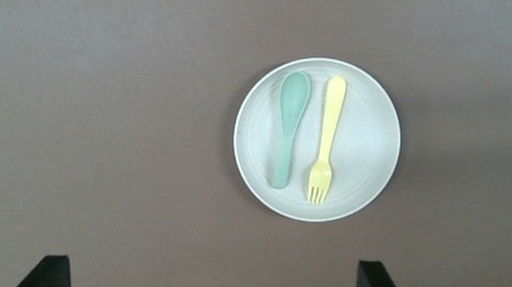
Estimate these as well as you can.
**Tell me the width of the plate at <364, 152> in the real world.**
Probably around 20.2 centimetres.

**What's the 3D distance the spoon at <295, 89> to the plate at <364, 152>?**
Just about 11.8 centimetres.

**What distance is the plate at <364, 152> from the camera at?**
About 60.4 centimetres from the camera.

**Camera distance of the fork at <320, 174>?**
That's 59.9 centimetres.

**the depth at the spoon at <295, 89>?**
Maybe 58.8 centimetres.

